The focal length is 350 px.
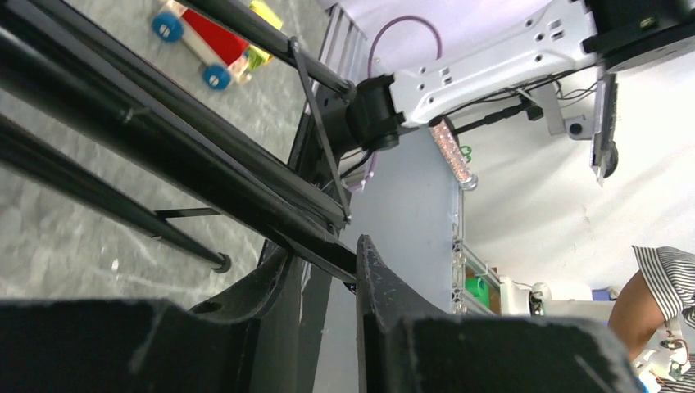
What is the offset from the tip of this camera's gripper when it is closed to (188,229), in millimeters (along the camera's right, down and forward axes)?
(-148, 13, 194)

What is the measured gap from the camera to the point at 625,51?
297 millimetres

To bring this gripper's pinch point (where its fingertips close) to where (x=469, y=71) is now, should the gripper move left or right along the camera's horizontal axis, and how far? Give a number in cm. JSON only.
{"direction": "right", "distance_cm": 13.4}

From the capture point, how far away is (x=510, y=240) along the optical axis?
1.437 meters

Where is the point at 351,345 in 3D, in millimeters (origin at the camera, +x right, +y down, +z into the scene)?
(6, 202, 487)

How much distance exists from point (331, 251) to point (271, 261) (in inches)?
0.89

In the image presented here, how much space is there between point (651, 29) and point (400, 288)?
34.1 cm

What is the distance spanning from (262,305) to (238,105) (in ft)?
1.288

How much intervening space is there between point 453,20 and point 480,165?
58.4 cm

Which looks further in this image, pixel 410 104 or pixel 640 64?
pixel 410 104

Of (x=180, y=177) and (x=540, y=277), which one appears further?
(x=540, y=277)

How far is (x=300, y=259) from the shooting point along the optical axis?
120mm

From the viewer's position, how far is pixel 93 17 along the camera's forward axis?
31.5 cm

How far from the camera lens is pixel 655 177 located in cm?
102.8

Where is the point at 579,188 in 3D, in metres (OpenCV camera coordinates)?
(0.750, -0.032, 1.132)

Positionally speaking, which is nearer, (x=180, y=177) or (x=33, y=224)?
(x=180, y=177)

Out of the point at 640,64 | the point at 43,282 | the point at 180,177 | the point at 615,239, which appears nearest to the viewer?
the point at 180,177

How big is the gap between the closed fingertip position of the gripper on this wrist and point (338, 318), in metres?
0.358

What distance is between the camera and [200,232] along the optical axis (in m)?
0.352

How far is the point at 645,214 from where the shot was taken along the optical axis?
1.159 metres

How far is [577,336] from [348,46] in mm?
688

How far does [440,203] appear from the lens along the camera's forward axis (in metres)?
0.839

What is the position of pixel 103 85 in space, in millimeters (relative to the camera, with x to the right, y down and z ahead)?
(-49, -23, 70)

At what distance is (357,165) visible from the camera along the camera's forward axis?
54.5cm

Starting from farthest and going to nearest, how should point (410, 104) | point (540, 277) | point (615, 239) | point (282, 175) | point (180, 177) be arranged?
1. point (540, 277)
2. point (615, 239)
3. point (410, 104)
4. point (282, 175)
5. point (180, 177)

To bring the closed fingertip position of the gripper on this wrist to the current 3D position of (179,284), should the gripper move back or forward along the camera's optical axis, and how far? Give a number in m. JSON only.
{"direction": "forward", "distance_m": 0.177}

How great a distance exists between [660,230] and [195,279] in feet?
4.896
